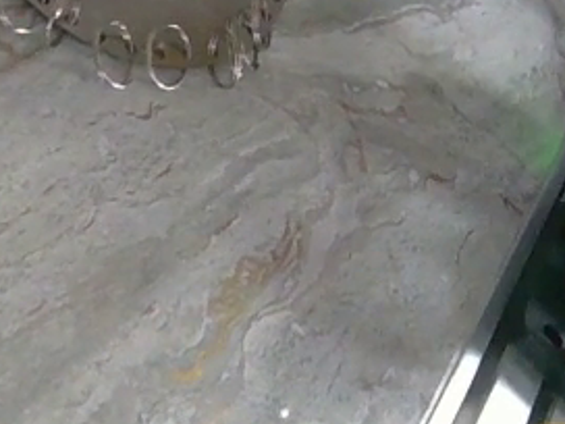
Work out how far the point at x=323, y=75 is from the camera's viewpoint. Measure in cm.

33.2 cm

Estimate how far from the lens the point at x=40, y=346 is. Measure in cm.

23.2 cm

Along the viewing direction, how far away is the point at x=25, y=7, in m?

0.262 m

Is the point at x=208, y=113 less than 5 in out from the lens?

nope

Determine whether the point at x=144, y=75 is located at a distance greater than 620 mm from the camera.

nope

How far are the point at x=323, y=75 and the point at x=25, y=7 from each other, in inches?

4.9 in

